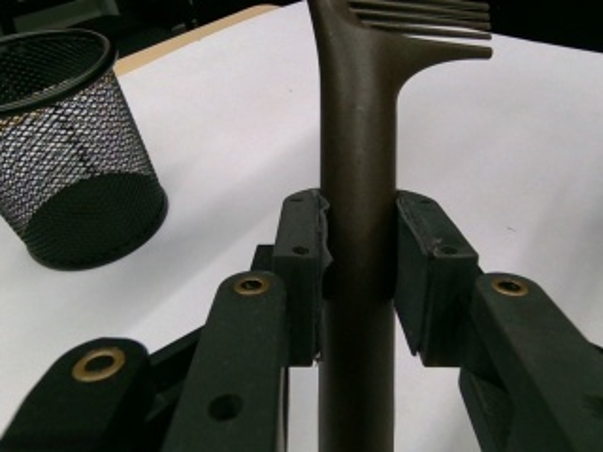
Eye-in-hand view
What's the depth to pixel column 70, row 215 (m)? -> I'd estimate 0.215 m.
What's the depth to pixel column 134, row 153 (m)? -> I'd estimate 0.227 m.
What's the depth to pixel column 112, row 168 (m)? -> I'd estimate 0.214 m.
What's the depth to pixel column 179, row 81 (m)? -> I'd estimate 0.395 m.
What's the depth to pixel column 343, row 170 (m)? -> I'd estimate 0.087 m.
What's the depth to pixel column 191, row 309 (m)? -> I'd estimate 0.210 m.
